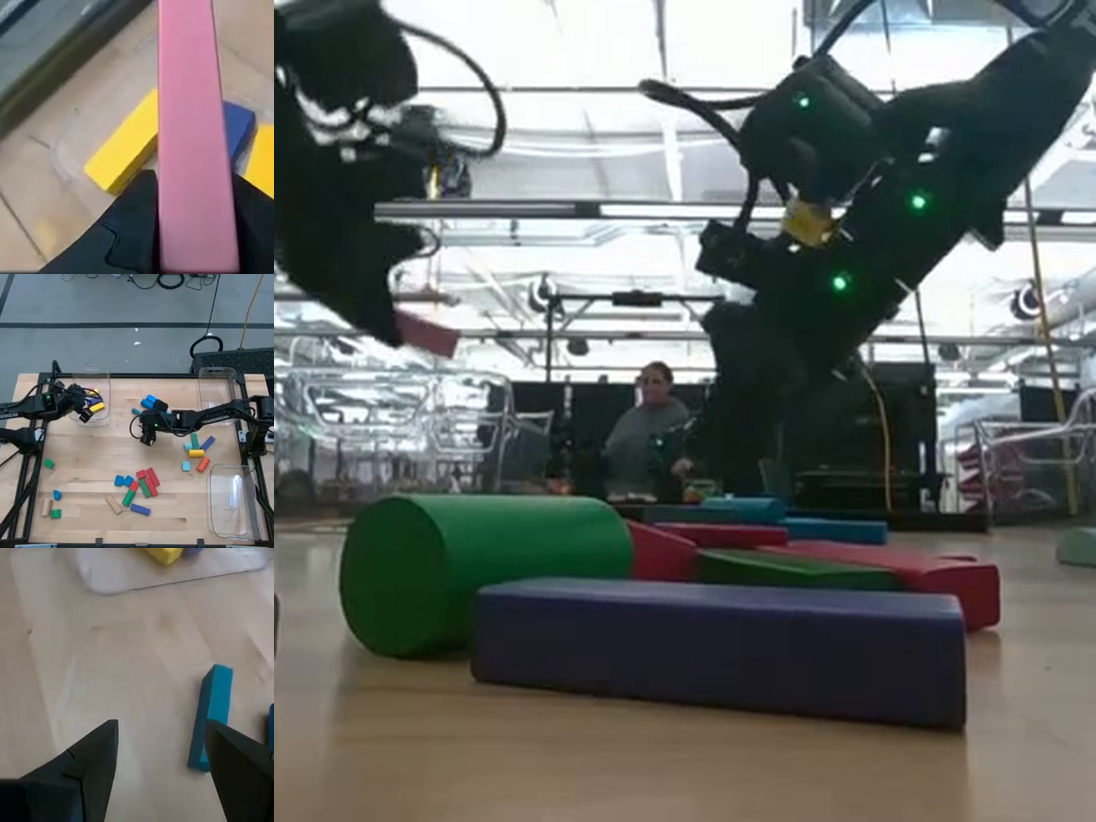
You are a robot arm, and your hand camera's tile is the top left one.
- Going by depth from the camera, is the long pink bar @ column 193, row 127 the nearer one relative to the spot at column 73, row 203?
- Yes.
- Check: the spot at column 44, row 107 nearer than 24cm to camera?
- No.
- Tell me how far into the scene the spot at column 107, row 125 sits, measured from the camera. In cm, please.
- 28.9cm.
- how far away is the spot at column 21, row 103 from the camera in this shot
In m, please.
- 0.310m.
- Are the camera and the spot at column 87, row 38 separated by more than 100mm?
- Yes.
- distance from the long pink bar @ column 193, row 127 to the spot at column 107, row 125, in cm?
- 21.1cm.
